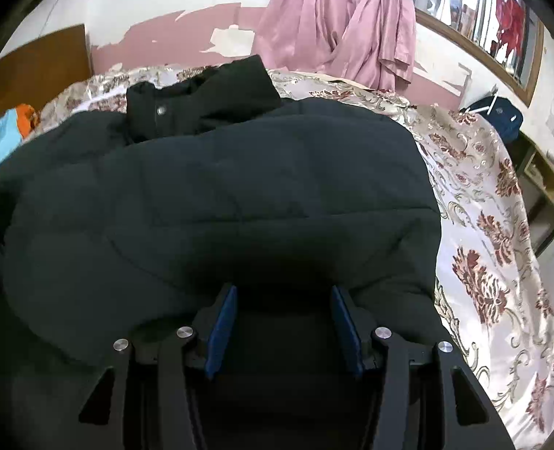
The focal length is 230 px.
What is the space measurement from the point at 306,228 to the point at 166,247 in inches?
2.98

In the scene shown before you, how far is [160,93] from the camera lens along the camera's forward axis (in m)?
0.24

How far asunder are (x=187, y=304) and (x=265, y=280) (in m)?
0.04

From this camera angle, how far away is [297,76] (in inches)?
26.59

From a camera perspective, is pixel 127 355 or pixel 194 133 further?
pixel 194 133

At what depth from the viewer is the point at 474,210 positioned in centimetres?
37.8

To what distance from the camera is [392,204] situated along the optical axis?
0.414 ft

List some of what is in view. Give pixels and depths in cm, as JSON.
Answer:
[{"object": "collar", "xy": [192, 100], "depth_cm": 22.3}]

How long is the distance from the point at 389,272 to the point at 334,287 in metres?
0.03

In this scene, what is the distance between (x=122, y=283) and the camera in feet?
0.33

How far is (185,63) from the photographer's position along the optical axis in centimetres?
85.2

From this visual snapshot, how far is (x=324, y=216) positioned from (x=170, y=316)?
97mm

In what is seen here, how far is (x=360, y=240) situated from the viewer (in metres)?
0.12

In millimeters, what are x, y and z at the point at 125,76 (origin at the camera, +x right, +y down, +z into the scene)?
(-631, -627, 631)

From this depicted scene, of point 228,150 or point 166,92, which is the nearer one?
point 228,150

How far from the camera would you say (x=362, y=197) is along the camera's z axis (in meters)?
0.13

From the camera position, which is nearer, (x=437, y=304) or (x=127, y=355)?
(x=127, y=355)

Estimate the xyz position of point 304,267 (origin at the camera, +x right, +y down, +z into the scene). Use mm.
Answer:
(14, 22, 113)
